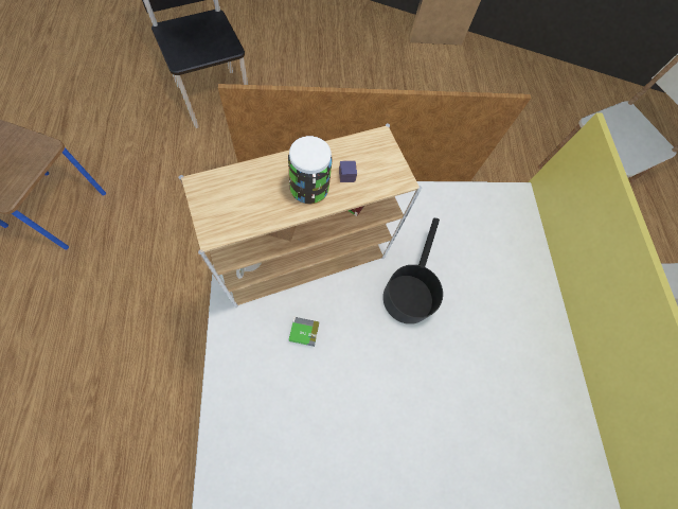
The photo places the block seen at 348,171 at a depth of 83.5 centimeters.
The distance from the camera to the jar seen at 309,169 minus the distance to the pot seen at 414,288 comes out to -52.6 centimeters.
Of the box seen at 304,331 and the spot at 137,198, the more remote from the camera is the spot at 137,198.
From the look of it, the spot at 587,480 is 107.4 centimeters from the camera.
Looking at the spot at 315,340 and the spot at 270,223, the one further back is the spot at 315,340.
